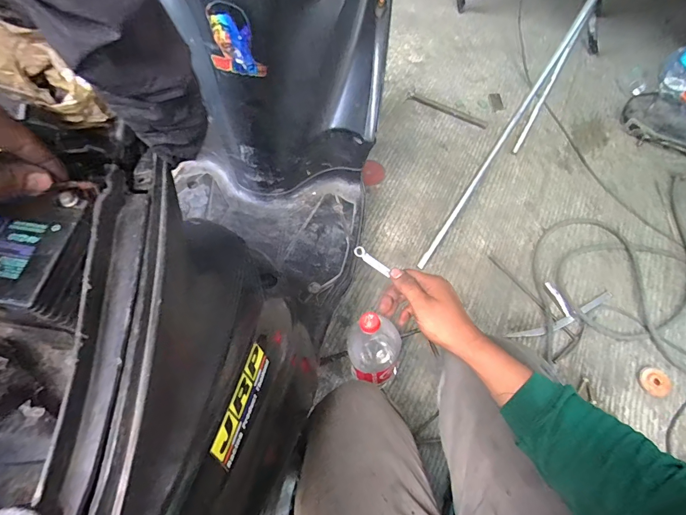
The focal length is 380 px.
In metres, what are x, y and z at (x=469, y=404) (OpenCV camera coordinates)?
(0.166, 0.192, 0.475)

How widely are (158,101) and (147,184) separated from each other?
7.7cm

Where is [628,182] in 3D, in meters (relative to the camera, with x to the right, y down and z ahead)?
(0.864, -0.225, 1.097)

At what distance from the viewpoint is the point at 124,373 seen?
0.816ft

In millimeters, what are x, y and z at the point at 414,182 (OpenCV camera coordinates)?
(220, -223, 1157)

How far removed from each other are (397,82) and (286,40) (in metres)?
0.877

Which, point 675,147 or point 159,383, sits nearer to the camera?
point 159,383

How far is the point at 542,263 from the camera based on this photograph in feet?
3.255

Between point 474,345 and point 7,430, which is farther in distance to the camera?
point 474,345

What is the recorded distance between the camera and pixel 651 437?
2.540 feet

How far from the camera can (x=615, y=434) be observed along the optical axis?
1.195 feet

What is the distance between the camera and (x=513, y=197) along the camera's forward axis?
1101mm

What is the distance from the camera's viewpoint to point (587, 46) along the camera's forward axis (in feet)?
4.485

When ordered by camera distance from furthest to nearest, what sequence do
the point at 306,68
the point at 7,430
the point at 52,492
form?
the point at 306,68 > the point at 7,430 > the point at 52,492

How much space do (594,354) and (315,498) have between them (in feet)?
2.441

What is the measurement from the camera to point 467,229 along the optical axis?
1.058 meters

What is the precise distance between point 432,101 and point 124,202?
3.909ft

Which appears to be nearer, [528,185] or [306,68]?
[306,68]

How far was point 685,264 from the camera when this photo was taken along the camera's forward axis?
976 mm

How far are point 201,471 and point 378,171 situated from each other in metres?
1.002

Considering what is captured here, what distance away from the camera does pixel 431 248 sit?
103.8 cm

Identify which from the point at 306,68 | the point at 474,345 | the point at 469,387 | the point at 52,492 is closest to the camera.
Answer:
the point at 52,492

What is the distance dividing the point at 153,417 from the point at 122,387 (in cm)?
3.1
